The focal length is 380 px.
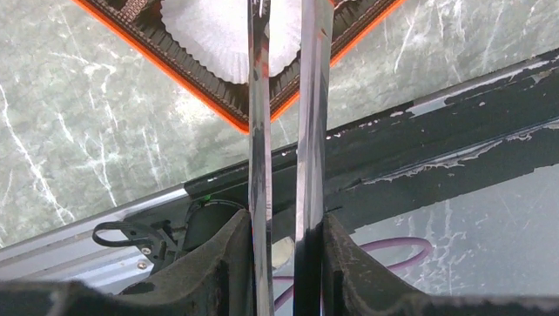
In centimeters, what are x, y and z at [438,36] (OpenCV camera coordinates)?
(12.2, -9.4, 28.4)

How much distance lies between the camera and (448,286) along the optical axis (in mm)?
458

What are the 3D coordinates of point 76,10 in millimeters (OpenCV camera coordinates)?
(-142, -103, 276)

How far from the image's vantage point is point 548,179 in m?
0.359

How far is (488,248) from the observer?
419mm

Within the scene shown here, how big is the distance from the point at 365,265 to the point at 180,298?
0.044m

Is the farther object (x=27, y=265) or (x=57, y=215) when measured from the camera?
(x=27, y=265)

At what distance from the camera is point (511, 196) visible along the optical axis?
14.61 inches

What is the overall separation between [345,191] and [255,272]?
0.816ft

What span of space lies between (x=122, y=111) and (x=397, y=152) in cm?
24.3

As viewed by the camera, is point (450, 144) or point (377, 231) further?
point (377, 231)

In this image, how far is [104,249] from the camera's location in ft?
1.350

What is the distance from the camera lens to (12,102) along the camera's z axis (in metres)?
0.316

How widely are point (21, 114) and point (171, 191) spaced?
13.6cm

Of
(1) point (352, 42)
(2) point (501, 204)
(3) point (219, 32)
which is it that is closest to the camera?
(1) point (352, 42)

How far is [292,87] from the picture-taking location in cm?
26.0

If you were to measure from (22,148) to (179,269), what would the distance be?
32.5 cm

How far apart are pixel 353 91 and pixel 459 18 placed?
0.095 meters

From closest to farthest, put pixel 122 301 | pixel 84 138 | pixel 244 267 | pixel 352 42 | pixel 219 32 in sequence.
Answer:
pixel 122 301 < pixel 244 267 < pixel 352 42 < pixel 219 32 < pixel 84 138

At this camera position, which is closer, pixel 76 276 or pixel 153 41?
pixel 153 41

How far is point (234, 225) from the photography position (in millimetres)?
124

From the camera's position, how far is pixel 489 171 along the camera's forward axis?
351 mm

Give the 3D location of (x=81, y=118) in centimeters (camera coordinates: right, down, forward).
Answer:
(-16.5, -3.2, 32.5)
